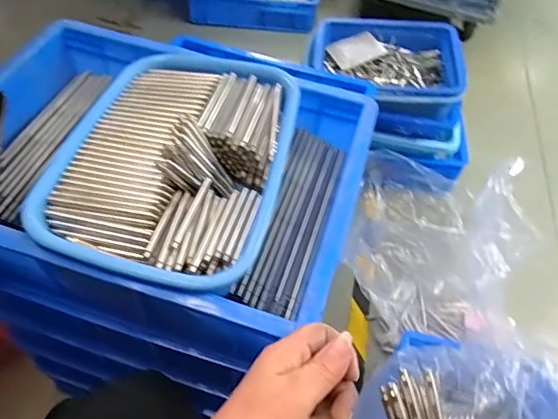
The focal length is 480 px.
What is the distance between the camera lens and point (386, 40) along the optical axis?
3.528 ft

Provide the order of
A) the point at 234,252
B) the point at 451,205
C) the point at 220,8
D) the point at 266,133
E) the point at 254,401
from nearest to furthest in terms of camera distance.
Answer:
the point at 254,401
the point at 234,252
the point at 266,133
the point at 451,205
the point at 220,8

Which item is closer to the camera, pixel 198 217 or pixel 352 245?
pixel 198 217

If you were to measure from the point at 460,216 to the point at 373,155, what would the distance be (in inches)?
9.25

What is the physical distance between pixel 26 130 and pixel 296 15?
1.13 meters

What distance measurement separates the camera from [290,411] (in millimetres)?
295

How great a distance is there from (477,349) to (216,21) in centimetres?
125.4

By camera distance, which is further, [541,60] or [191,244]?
[541,60]

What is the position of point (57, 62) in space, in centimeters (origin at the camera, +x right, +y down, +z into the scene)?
(-27.2, -18.0, 58.5)

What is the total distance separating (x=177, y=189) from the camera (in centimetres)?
46.0

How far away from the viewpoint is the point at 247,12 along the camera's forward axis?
1.50 metres

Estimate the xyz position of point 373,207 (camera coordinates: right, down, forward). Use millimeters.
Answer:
(205, -4, 1031)

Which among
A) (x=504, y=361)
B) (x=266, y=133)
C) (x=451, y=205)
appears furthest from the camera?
(x=451, y=205)

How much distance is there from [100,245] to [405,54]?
2.890 ft

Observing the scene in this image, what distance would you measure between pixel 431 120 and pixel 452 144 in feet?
0.29

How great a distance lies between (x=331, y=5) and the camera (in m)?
1.65

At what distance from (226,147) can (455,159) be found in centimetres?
74.2

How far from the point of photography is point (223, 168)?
508mm

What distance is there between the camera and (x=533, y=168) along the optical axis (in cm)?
111.4

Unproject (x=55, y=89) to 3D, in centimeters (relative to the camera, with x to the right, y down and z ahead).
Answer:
(-27.8, -14.9, 59.1)

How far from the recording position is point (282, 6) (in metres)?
1.49

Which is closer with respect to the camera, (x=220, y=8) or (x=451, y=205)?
(x=451, y=205)

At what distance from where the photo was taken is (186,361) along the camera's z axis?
516 millimetres
